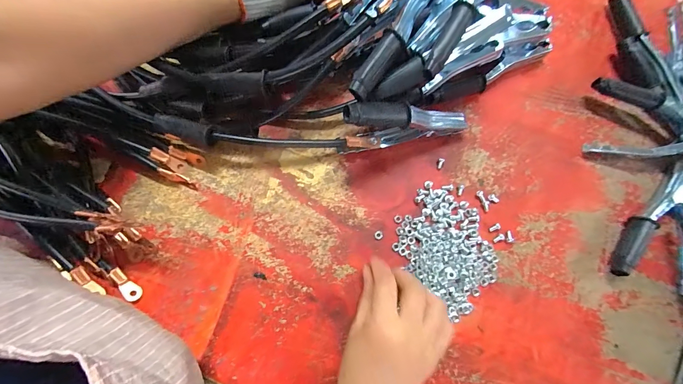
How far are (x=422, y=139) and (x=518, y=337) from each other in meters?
0.220

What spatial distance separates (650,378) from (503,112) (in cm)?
29.6

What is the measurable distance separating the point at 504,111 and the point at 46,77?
16.40 inches

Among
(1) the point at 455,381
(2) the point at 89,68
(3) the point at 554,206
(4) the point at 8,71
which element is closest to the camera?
(4) the point at 8,71

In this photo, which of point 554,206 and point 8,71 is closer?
point 8,71

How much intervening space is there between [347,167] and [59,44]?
25.4cm

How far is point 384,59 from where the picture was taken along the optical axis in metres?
0.267

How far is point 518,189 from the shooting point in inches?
13.18

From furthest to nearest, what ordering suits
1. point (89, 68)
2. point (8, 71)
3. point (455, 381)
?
1. point (455, 381)
2. point (89, 68)
3. point (8, 71)

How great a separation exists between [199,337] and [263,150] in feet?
0.656

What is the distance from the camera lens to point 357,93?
25.9 cm

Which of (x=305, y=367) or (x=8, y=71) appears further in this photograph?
(x=305, y=367)

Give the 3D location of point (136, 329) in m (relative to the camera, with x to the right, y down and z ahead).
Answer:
(-0.145, 0.097, 0.223)

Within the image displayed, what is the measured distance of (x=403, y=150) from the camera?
0.345 meters

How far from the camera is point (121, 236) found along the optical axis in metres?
0.322

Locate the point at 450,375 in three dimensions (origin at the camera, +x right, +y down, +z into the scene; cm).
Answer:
(10.4, 17.5, 30.1)

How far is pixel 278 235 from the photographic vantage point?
1.076 ft

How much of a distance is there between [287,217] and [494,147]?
0.779ft

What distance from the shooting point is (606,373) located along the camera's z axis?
0.300 metres

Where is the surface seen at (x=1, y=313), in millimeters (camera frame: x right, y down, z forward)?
(-184, 66, 170)

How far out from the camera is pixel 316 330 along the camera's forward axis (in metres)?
0.309

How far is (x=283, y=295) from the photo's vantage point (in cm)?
31.7

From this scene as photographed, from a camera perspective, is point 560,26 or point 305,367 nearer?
point 305,367
